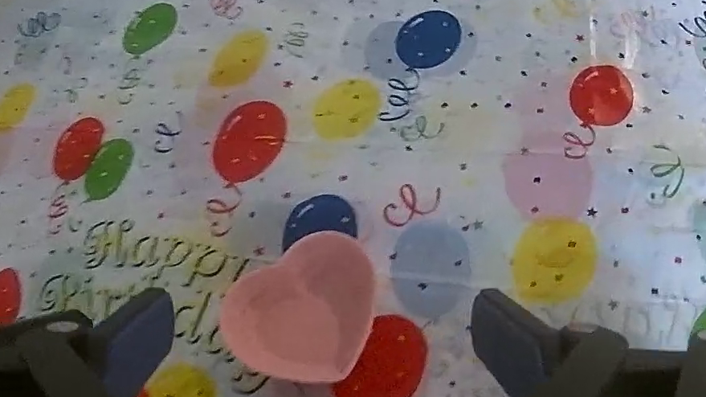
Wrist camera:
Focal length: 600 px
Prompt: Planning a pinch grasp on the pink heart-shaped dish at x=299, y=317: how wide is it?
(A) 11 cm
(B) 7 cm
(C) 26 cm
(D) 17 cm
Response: B

